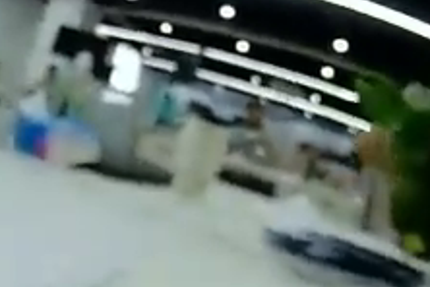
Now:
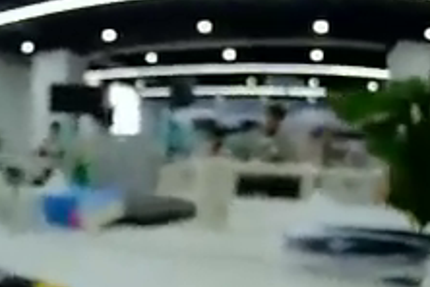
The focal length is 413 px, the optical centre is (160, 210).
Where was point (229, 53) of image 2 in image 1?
[243, 45]
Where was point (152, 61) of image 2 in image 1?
[165, 31]
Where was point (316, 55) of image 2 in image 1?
[327, 72]
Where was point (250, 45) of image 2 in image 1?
[266, 44]
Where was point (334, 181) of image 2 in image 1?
[313, 195]
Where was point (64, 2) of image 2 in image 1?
out of view
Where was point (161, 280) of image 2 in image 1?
[121, 232]
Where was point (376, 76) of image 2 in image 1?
hidden
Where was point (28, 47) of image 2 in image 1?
out of view
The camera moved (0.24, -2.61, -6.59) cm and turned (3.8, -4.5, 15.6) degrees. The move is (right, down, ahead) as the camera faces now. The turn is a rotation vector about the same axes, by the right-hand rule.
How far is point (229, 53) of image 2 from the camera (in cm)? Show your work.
Same point in image 1: (243, 45)
Lens distortion: too large to triangulate
Depth ≈ 527.0 cm
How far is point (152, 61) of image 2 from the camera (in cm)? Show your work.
Same point in image 1: (165, 31)
Lens distortion: too large to triangulate
Depth ≈ 539.8 cm
